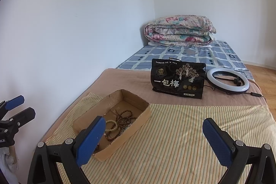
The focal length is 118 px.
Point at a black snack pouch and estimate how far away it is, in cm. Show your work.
Pixel: (177, 80)
Opposite edges: (150, 74), (204, 81)
Size in the image = √((204 − 150)² + (81 − 74)²) = 54 px
Physical size ≈ 23.5 cm
Depth = focal length × physical size / size in the image = 118 × 23.5 / 54 = 51.4 cm
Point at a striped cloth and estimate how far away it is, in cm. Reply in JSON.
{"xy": [180, 131], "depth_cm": 35.3}
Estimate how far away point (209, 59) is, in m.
0.836
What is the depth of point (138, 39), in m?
1.175
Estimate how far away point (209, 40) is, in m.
1.041
